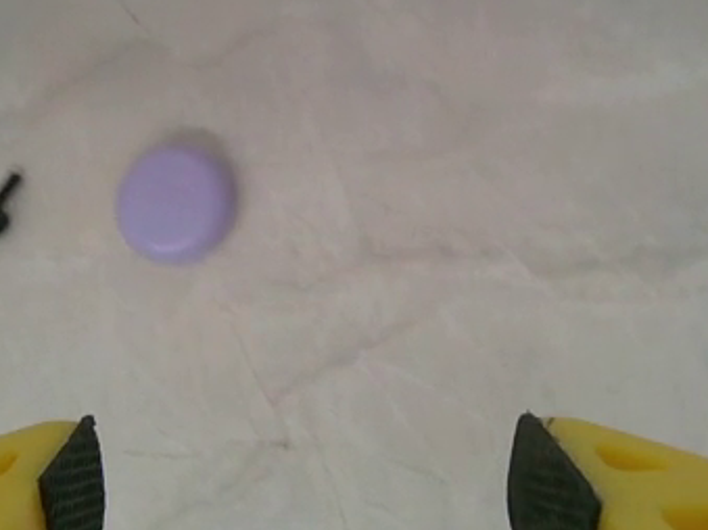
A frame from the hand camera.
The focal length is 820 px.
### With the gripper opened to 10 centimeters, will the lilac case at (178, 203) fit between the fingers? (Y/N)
Y.

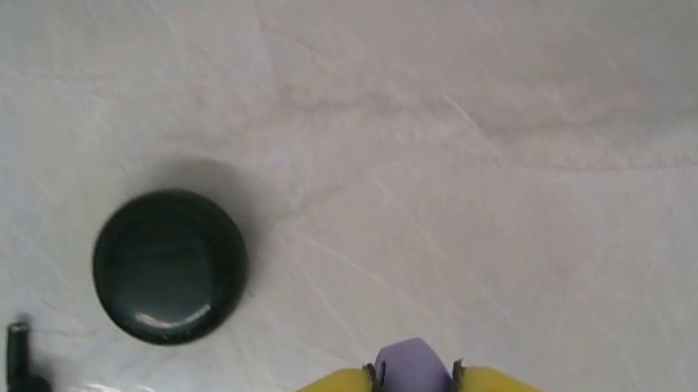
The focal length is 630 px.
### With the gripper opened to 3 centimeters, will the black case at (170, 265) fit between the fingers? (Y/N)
N.

